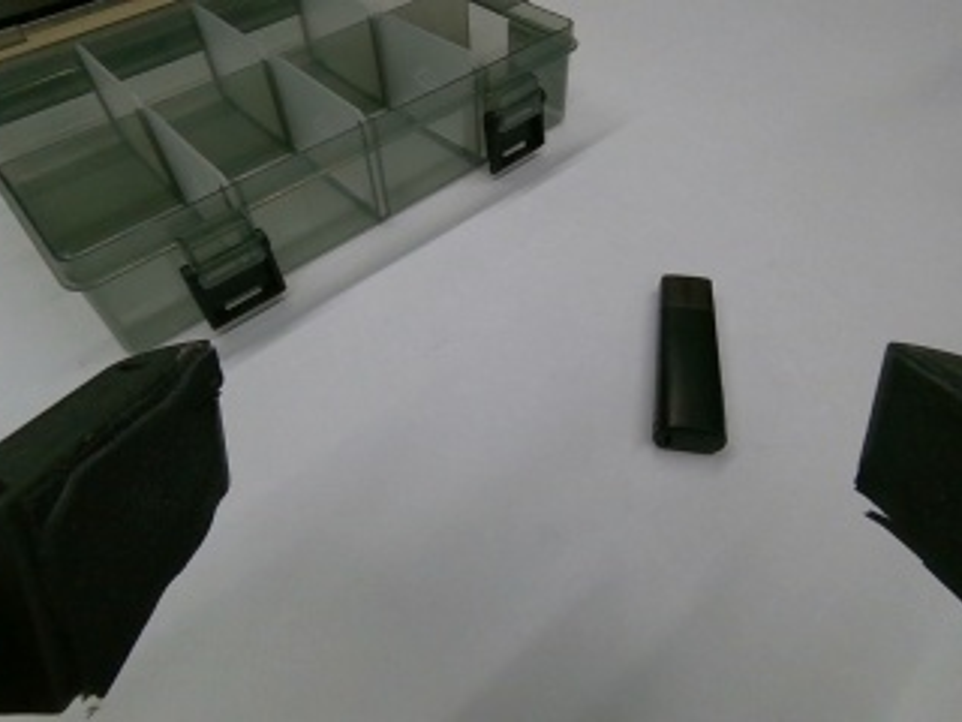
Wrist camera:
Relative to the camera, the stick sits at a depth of 18 cm.
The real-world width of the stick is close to 2 cm.
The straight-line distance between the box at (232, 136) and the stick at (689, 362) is 20 cm.
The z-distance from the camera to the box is 26 cm.
